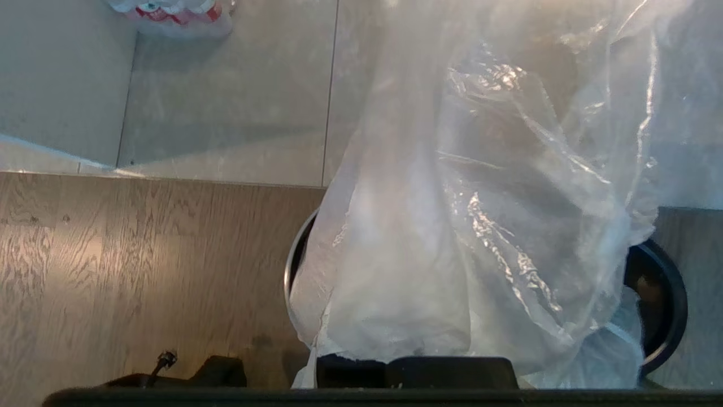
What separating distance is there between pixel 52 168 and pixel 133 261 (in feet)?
1.06

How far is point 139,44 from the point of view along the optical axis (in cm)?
91.4

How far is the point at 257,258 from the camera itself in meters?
0.82

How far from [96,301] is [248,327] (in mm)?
374

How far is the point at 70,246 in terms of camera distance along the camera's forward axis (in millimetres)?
861

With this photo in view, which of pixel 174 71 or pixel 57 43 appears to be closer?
pixel 57 43

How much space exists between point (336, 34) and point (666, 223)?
33.33 inches

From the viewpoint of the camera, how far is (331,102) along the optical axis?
850 mm

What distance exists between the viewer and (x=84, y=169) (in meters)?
0.89

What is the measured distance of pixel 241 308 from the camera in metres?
0.81

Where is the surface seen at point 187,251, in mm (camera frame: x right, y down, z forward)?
(-408, 108, 838)

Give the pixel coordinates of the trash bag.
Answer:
(480, 198)

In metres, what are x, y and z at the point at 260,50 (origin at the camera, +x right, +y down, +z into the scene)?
(-0.251, -0.378, 0.885)

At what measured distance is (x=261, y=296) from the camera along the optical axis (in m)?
0.81

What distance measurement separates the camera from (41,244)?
34.15 inches

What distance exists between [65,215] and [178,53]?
1.574ft
